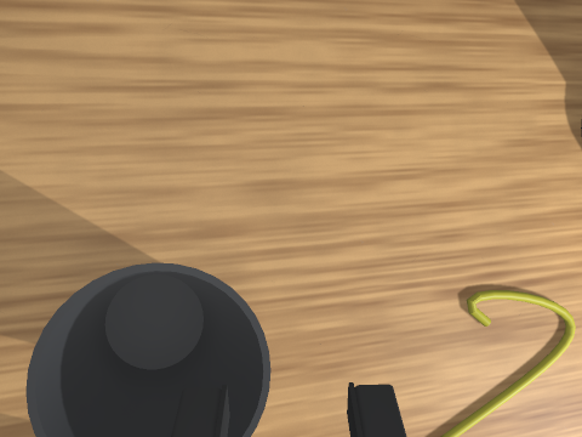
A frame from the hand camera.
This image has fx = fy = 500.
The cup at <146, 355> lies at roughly 11.4 inches from the camera.
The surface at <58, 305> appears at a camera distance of 11.1 inches.
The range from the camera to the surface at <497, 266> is 14.1 inches.
